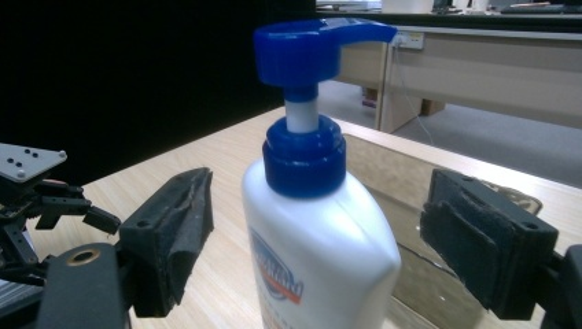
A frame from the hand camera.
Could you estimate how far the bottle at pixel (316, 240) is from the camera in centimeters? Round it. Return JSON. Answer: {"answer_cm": 12}
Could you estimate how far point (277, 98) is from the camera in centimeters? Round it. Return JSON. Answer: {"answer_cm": 164}
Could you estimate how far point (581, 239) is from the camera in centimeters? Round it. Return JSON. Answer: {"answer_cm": 35}
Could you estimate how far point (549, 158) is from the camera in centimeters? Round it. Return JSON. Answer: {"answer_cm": 160}
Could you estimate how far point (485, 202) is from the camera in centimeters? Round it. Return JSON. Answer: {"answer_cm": 8}
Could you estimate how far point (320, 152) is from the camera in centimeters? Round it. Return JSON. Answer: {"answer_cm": 12}
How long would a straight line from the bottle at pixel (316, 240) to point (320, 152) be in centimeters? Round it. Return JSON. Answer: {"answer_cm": 3}
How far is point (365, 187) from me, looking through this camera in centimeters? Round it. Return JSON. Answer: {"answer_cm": 47}
